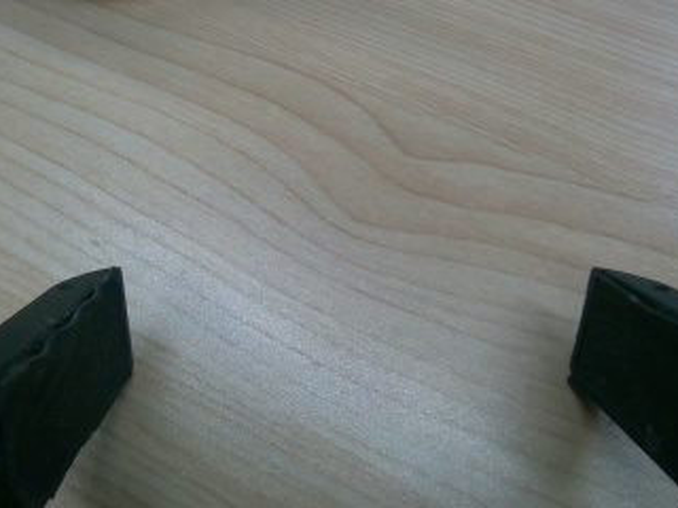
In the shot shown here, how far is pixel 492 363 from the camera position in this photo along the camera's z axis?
9.9 centimetres

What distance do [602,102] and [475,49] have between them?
39mm

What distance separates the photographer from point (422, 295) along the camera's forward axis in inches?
4.16

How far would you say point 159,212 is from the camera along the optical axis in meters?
0.113

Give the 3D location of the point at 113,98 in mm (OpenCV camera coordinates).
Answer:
(-66, -45, 130)

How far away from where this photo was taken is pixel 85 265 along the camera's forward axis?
106mm

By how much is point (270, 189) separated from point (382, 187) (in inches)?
1.13

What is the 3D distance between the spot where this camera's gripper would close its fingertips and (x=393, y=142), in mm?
41

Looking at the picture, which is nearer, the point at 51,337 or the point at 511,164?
the point at 51,337

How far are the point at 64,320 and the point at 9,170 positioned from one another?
0.259ft

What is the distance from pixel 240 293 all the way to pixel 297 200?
0.028 m

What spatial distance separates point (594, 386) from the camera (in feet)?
0.275

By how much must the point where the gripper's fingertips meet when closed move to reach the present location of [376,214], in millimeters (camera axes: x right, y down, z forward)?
(8, -16, 2)

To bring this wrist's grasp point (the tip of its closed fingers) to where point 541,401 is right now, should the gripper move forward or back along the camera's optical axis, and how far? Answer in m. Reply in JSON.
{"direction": "back", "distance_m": 0.017}

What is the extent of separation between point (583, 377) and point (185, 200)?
3.83 inches

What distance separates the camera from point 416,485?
0.088 meters

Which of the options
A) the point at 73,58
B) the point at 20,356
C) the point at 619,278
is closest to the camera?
the point at 20,356

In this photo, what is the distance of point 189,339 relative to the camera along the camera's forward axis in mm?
99

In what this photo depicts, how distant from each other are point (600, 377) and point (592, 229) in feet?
0.153

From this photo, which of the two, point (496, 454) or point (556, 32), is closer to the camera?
point (496, 454)

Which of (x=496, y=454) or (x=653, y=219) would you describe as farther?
(x=653, y=219)

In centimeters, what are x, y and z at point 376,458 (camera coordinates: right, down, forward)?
(0.7, 4.0, 9.0)

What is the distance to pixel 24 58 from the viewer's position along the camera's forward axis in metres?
0.135

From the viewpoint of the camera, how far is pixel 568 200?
0.388 feet

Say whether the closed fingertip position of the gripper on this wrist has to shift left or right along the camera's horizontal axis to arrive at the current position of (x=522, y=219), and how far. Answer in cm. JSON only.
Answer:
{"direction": "right", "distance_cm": 4.3}

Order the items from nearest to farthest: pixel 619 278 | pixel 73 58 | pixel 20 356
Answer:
pixel 20 356
pixel 619 278
pixel 73 58

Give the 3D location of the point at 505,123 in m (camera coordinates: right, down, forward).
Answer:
(0.045, -0.036, 0.129)
